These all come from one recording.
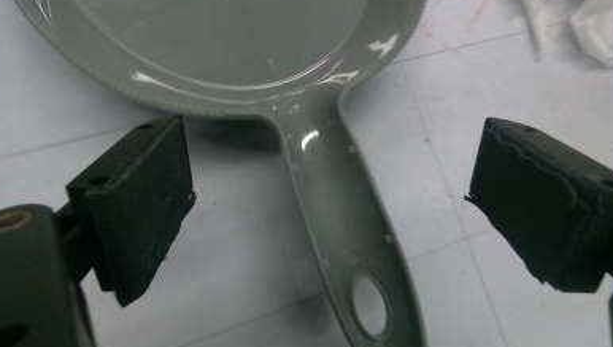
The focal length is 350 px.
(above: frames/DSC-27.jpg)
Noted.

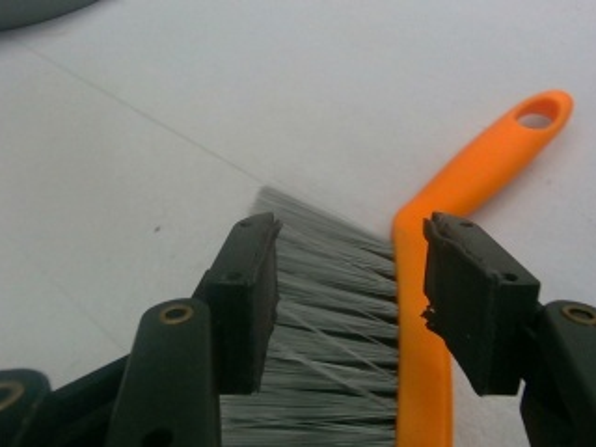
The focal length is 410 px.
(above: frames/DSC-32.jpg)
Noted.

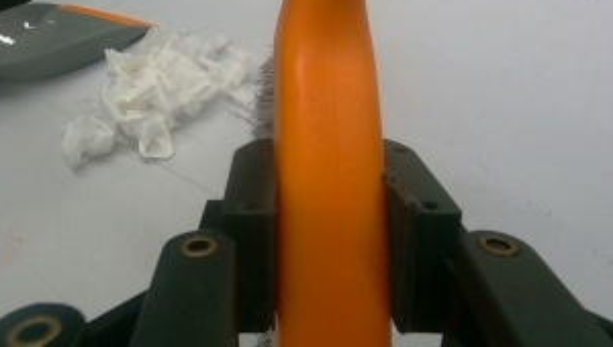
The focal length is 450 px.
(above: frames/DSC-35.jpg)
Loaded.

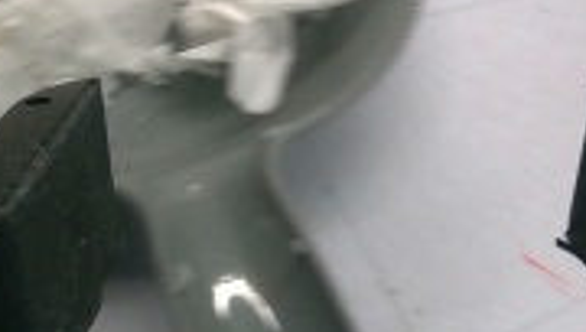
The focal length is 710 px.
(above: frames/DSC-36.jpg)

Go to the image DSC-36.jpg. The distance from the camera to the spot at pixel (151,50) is 17.8 centimeters.
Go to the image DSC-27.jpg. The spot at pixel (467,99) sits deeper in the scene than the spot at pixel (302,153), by 3.3 centimeters.
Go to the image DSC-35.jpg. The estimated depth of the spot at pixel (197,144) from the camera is 29.0 centimeters.
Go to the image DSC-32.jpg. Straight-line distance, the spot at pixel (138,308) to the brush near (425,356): 11.4 centimeters.
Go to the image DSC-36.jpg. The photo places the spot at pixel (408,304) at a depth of 16.1 centimeters.
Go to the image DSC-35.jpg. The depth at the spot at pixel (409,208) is 7.8 centimeters.
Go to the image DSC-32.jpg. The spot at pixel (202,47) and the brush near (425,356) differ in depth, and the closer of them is the brush near (425,356).
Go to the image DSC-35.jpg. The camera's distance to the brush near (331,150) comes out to 8.8 centimeters.
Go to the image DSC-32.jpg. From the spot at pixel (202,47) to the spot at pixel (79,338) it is 19.1 centimeters.
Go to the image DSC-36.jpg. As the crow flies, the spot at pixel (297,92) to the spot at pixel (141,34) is 4.1 centimeters.
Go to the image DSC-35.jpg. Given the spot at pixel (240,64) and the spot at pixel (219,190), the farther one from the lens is the spot at pixel (240,64).
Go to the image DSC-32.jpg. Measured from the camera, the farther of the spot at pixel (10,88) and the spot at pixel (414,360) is the spot at pixel (10,88).
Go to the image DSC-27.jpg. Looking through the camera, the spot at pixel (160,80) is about 15.3 centimeters away.
